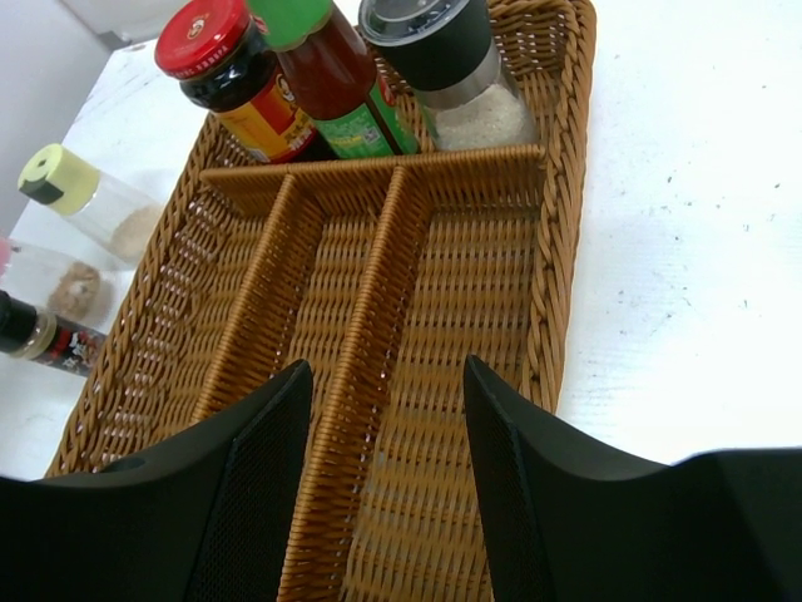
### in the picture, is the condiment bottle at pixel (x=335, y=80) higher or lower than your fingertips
higher

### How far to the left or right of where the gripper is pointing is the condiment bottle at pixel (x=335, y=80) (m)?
left 0.031 meters

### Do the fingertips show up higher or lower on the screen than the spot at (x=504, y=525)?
higher

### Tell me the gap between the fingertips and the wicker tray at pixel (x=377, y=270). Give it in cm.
13.1 centimeters

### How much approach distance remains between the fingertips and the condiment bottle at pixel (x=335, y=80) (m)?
0.188 meters

